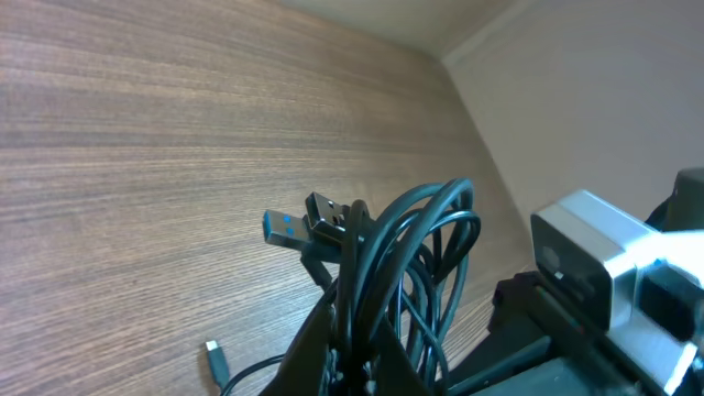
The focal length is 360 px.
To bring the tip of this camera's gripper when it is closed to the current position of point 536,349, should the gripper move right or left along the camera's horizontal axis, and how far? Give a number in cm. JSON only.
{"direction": "right", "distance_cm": 8.1}

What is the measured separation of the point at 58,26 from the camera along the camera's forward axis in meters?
0.289

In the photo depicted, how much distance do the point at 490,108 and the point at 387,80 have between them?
0.315 metres

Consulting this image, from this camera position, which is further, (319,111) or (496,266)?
(496,266)

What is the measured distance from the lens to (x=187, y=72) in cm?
35.6

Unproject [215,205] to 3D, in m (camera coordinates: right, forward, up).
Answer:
(-0.123, 0.317, -0.005)

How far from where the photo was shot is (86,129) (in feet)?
0.891

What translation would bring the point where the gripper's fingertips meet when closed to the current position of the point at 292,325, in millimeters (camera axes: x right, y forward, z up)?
(-53, 224, -79)

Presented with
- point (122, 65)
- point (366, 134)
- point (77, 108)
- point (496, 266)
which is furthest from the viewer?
point (496, 266)

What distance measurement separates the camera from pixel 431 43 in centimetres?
79.0

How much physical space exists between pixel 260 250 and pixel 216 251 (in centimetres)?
4.1

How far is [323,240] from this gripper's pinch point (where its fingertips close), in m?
0.038

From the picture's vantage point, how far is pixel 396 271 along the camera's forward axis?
0.092 metres

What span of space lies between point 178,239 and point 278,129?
0.574 ft

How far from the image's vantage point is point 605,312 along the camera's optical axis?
0.134 metres

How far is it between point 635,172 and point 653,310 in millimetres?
687

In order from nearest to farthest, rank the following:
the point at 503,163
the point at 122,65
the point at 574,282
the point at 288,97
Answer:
the point at 574,282, the point at 122,65, the point at 288,97, the point at 503,163

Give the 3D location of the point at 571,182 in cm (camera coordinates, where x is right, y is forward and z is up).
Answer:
(44.9, 72.6, 3.5)

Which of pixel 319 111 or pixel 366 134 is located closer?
pixel 319 111

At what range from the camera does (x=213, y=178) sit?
0.327m

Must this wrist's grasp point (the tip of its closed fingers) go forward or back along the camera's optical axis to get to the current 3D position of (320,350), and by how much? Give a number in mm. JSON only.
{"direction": "back", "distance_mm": 27}

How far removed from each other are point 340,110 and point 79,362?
1.292 feet

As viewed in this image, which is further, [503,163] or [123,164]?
[503,163]

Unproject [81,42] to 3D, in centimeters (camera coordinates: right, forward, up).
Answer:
(-22.8, 29.6, 13.2)

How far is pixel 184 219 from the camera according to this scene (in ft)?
0.963

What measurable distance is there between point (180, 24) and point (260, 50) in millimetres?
94

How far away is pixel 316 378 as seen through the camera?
5.9cm
